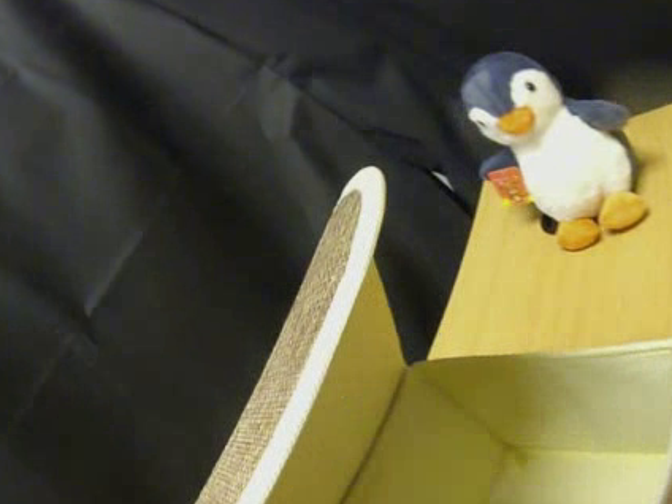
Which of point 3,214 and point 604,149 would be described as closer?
point 604,149

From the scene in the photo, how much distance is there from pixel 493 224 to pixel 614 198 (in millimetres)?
217

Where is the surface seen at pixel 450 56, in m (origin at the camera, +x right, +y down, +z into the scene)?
(0.209, -0.367, 0.797)

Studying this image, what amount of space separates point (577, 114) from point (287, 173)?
1.874ft

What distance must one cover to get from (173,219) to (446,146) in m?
0.524

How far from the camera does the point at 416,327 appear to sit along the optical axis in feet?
3.394

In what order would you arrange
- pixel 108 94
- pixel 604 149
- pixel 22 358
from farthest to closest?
pixel 108 94 > pixel 22 358 > pixel 604 149

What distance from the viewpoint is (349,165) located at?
963mm

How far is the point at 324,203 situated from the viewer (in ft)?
3.121

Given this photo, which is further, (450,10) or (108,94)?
(108,94)

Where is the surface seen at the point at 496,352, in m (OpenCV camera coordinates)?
(0.184, 0.119, 0.554)

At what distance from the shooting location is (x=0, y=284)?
0.633 m

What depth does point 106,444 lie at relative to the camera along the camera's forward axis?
25.54 inches

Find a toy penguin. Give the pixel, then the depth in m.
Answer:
(557, 149), 0.503 m

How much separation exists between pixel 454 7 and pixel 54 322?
0.805 metres

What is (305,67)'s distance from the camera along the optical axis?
91.7cm

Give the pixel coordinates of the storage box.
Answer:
(541,485)

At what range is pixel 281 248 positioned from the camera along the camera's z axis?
3.012ft

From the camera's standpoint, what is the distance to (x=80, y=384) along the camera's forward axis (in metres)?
0.655
